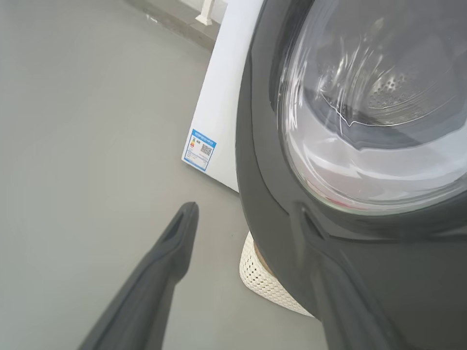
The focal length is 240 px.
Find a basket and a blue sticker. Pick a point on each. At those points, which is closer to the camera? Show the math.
Basket: at (267, 282), depth ~ 45.7 cm
Blue sticker: at (199, 149), depth ~ 64.4 cm
Depths: 45.7 < 64.4
Closer to the camera: basket
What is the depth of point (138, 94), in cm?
83.1
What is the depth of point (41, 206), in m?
0.483
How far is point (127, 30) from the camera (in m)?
1.058
